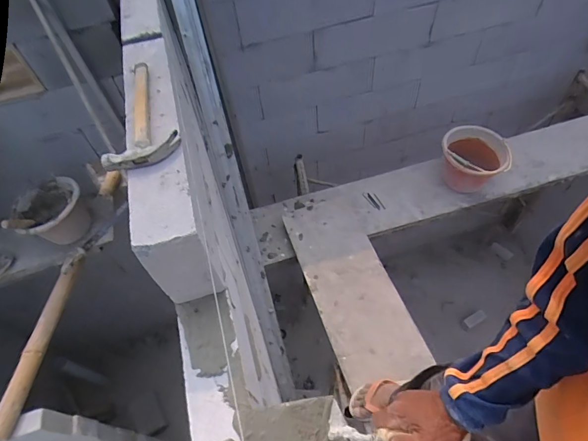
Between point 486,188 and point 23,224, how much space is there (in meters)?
2.083

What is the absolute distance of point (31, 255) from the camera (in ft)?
5.972

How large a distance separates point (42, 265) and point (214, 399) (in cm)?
157.7

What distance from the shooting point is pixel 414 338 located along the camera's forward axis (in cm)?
135.3

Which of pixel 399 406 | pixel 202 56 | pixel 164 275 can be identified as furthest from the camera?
pixel 202 56

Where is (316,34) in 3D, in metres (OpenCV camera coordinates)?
(0.105, -0.885, 1.769)

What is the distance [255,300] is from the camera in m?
1.417

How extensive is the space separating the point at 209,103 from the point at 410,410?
3.567 feet

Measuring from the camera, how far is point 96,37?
1.489 metres

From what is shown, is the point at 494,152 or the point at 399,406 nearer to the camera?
the point at 399,406

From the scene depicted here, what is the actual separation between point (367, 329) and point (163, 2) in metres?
1.290

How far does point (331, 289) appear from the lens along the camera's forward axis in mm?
1477

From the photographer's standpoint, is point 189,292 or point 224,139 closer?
point 189,292

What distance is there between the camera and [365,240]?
1.668m

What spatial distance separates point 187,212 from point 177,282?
15.0 centimetres

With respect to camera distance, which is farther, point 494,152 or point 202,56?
point 494,152

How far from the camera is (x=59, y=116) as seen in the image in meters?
1.655

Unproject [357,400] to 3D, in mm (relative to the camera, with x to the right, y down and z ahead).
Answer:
(207, 590, 1215)

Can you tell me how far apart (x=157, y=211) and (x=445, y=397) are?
1.582ft

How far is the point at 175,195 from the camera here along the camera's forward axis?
23.62 inches

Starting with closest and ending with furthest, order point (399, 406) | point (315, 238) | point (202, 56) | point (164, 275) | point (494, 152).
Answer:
point (399, 406)
point (164, 275)
point (202, 56)
point (315, 238)
point (494, 152)

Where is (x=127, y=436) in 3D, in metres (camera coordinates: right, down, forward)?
(-0.950, 1.230, 2.114)

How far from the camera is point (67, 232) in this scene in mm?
1726
